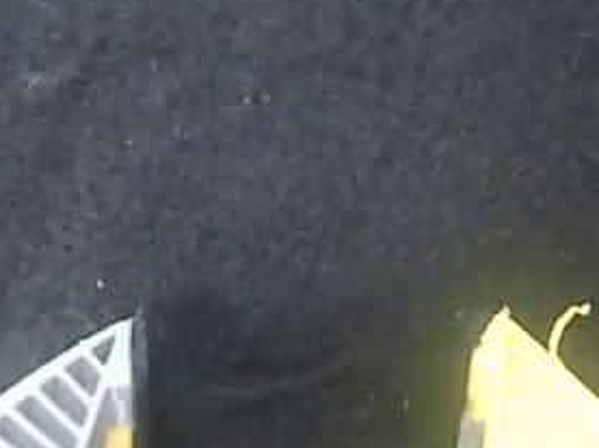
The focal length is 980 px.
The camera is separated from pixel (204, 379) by 5.0 in.
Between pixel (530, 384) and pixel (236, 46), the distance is 2.1 in.
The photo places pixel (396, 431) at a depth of 5.2 in.
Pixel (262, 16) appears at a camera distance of 4.9 in.
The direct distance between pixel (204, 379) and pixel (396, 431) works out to 1.1 in.
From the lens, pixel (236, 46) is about 4.9 in away.
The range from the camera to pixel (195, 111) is 4.9 in.
